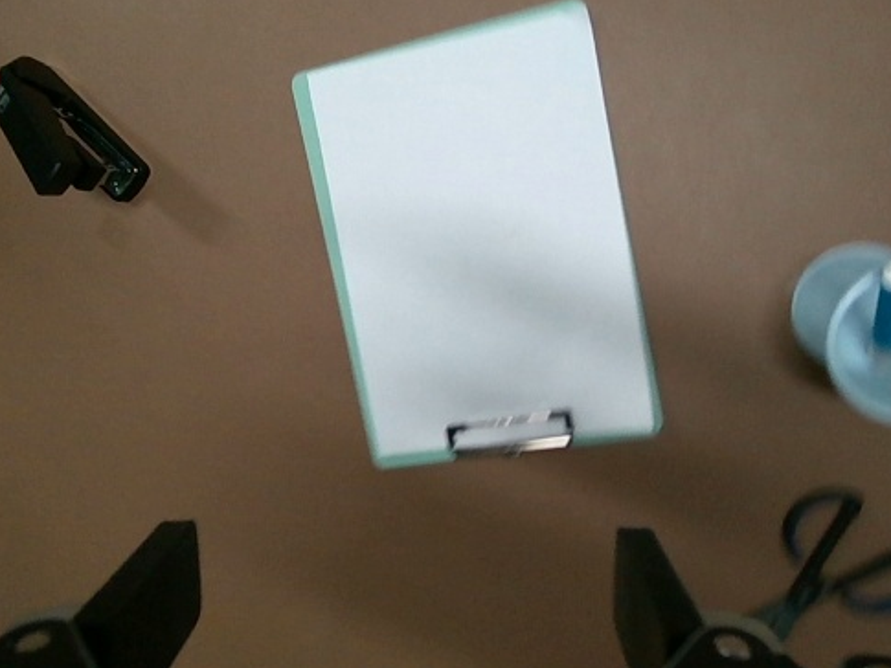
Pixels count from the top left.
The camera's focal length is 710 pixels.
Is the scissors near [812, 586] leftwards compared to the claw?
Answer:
No.
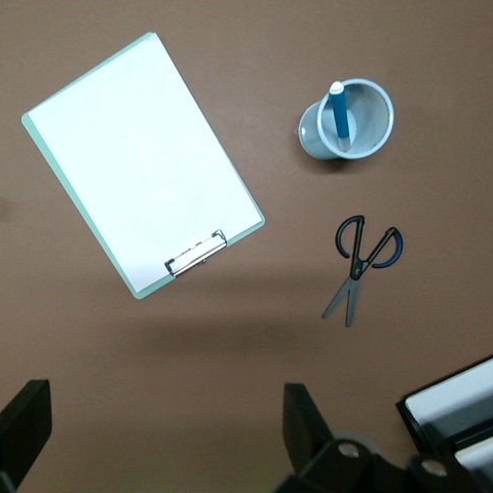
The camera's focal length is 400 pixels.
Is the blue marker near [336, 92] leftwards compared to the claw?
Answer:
No.
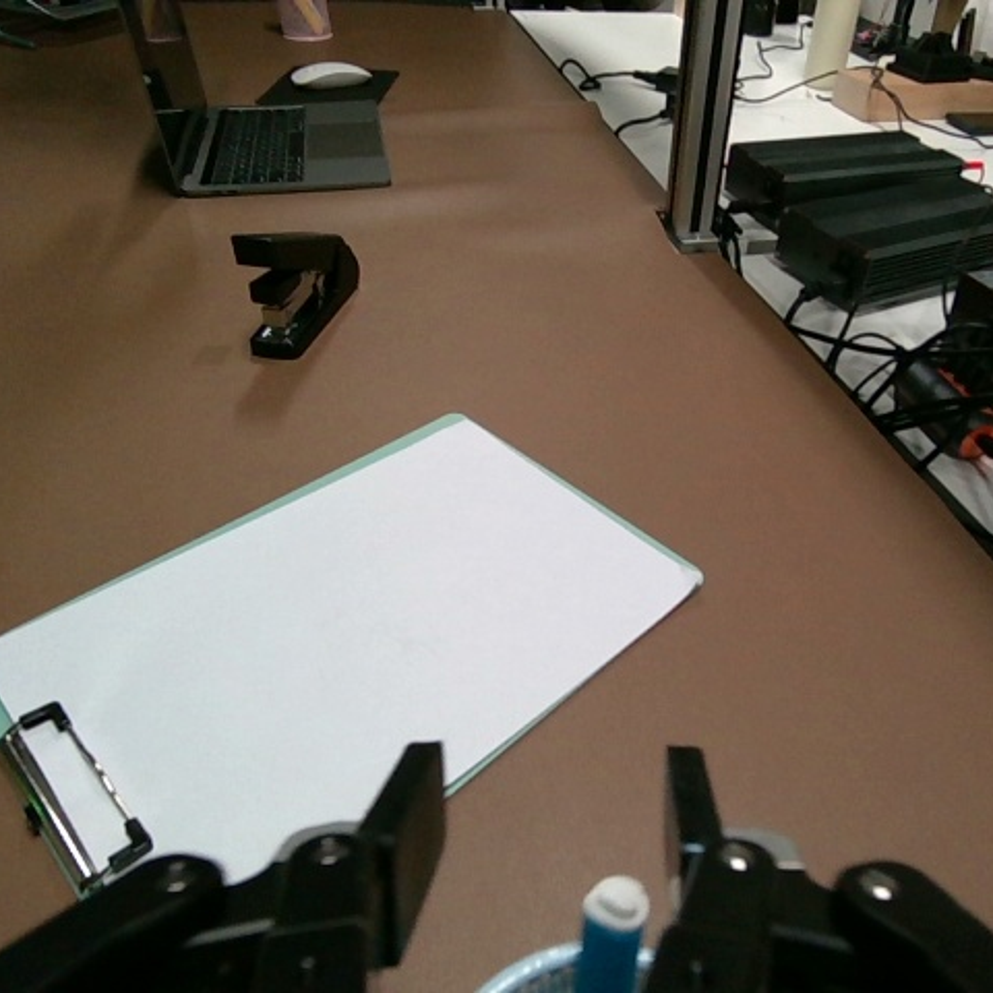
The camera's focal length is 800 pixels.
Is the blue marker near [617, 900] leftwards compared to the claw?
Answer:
No.
